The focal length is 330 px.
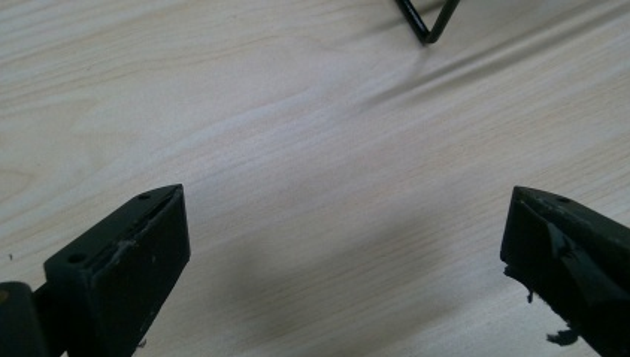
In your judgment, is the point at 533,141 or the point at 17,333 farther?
the point at 533,141

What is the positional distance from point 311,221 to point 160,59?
0.10m

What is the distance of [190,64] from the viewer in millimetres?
139

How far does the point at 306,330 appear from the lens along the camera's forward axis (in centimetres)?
11.6

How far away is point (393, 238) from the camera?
0.406 feet

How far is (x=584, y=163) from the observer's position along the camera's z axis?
130 millimetres

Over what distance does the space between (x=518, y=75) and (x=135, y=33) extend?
16.9 centimetres

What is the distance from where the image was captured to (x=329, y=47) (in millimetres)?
141

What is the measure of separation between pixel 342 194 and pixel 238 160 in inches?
1.73

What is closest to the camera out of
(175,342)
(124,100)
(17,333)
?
(17,333)

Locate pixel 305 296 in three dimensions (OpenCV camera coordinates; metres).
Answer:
(-0.004, 0.043, 0.119)

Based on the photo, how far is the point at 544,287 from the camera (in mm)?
66

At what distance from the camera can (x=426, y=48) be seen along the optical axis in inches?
5.56

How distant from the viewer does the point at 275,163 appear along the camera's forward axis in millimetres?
130

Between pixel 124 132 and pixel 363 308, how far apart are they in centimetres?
11.8

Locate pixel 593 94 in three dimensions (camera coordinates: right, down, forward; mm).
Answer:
(118, -35, 136)

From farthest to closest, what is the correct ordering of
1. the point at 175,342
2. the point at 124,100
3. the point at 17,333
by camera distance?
1. the point at 124,100
2. the point at 175,342
3. the point at 17,333

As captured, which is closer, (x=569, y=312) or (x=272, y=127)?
(x=569, y=312)

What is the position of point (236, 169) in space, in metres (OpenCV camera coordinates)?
(-0.031, -0.004, 0.129)

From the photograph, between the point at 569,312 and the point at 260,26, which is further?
the point at 260,26

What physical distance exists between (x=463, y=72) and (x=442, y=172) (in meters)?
0.05

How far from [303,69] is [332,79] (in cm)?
1.3

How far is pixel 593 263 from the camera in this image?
5.4 cm
